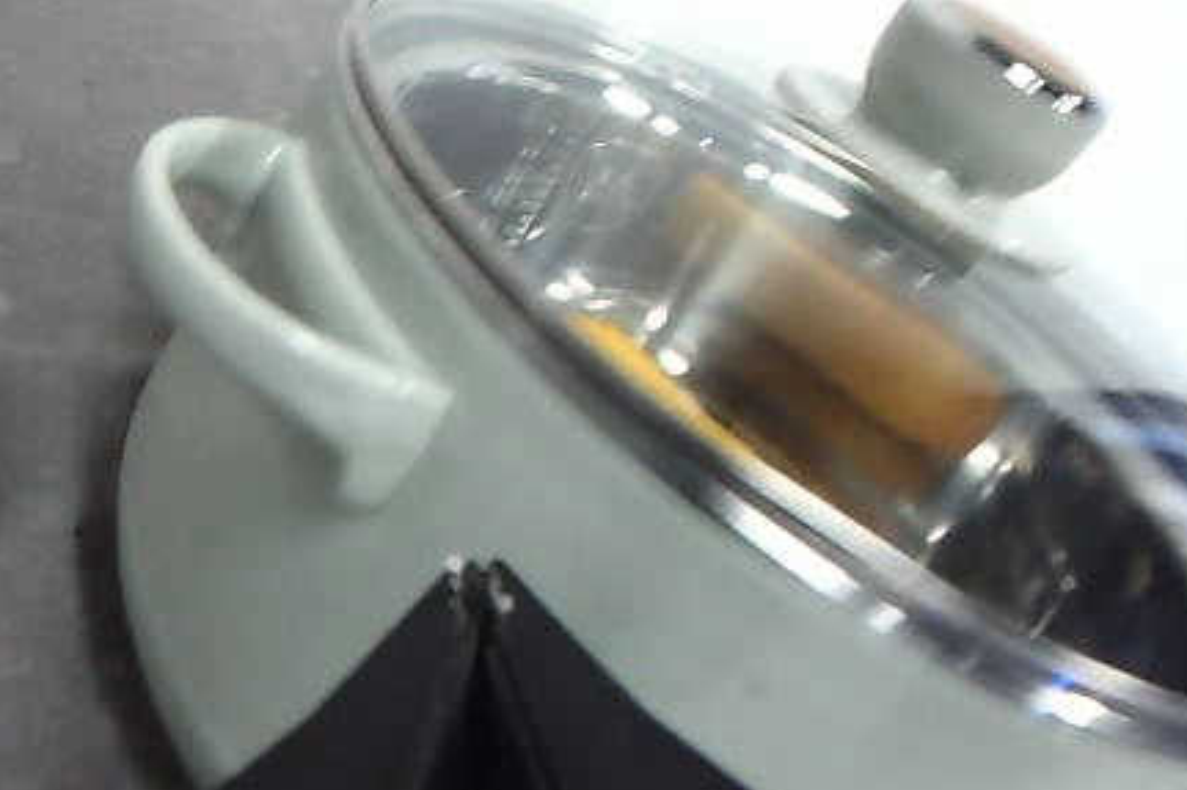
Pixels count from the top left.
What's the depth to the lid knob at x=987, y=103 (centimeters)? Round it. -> About 23 cm.
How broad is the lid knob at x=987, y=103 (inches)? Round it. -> About 1 in.
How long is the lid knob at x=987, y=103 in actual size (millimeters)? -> About 43 mm.
